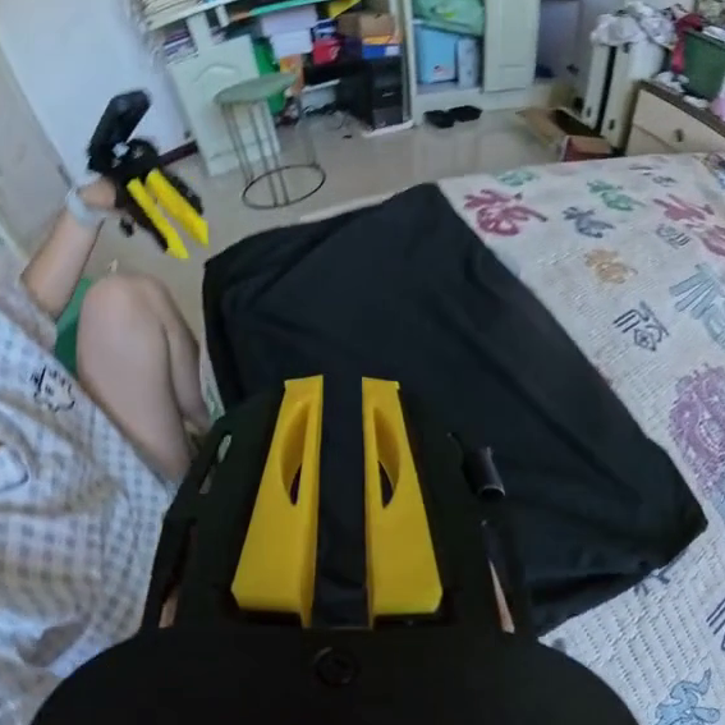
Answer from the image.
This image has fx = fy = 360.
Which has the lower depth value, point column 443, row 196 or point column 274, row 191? Point column 443, row 196.
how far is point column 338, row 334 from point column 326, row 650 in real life Approximately 34 cm.
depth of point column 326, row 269 Approximately 42 cm.
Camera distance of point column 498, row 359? Approximately 34 cm.
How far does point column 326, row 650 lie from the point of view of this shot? Approximately 4 cm.
